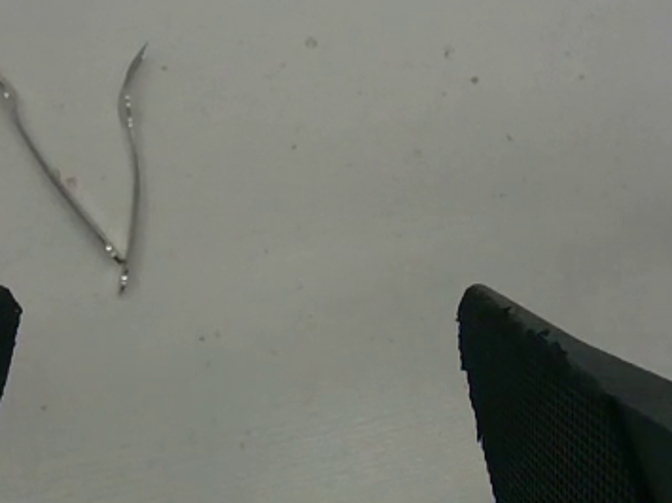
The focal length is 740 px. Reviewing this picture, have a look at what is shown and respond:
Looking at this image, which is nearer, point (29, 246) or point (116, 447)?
point (116, 447)

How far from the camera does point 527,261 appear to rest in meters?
0.427

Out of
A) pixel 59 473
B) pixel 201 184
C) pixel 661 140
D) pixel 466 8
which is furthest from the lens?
pixel 466 8

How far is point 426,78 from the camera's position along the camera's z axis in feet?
1.566

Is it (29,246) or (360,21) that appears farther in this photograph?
(360,21)

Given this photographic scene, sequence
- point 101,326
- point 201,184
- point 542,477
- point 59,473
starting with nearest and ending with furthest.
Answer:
point 542,477 → point 59,473 → point 101,326 → point 201,184

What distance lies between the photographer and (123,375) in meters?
0.376

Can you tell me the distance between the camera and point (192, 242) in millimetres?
411

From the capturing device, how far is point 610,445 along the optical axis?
90 mm

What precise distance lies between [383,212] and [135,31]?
206 mm

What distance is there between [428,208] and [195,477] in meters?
0.197

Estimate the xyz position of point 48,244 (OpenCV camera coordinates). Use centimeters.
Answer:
(-16.2, -0.4, 40.2)

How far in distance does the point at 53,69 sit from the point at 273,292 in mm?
208

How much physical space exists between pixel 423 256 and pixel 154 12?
0.244 meters

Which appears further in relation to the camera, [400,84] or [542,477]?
[400,84]

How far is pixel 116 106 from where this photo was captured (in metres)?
0.445

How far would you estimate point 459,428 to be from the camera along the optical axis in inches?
15.04

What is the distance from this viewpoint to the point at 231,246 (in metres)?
0.413

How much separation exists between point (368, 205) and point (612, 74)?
0.194m

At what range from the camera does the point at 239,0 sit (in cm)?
49.2

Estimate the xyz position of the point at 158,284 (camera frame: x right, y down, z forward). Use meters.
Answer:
(-0.098, 0.018, 0.399)

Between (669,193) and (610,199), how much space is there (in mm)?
37

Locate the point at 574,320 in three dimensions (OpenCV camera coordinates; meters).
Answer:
(0.128, 0.037, 0.414)
